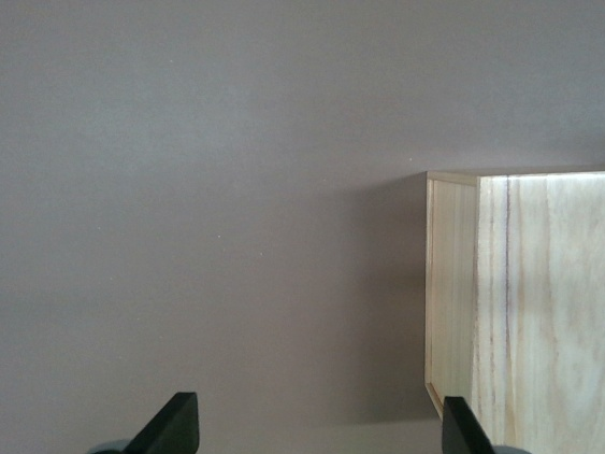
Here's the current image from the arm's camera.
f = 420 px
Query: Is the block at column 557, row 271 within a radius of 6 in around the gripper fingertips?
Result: no
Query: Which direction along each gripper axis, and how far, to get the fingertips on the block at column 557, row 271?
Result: right: 8.9 in, up: 1.2 in, forward: 10.5 in
